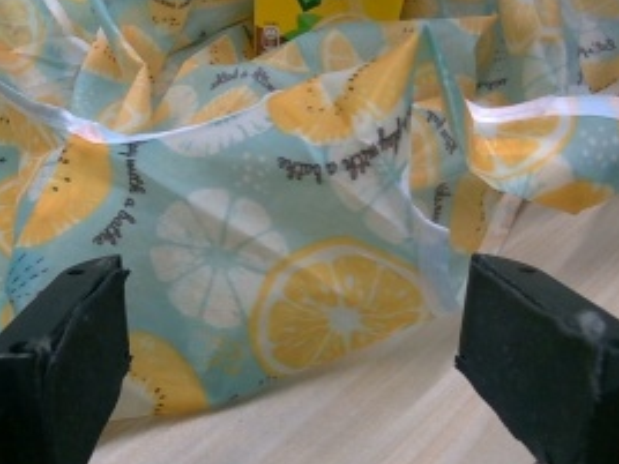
Give a pixel on the bag, and its distance along the optical axis in centimeters. Return JSON.
Answer: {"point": [229, 204], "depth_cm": 14.0}
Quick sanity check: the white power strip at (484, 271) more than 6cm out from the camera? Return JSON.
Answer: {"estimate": null}
